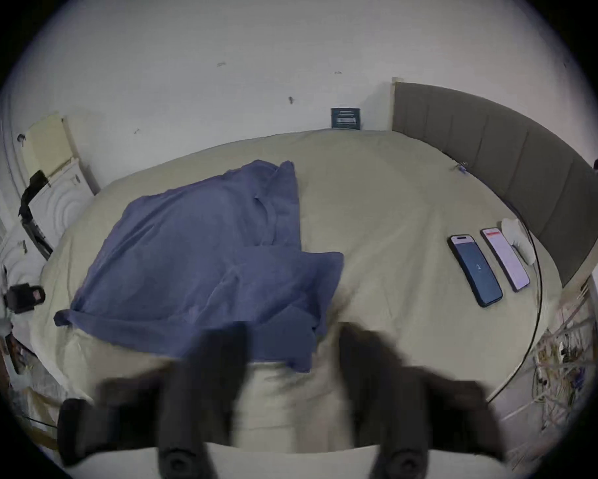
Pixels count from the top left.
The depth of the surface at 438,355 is 161 mm.
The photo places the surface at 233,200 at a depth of 384 mm.
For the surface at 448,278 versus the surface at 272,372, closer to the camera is the surface at 272,372.
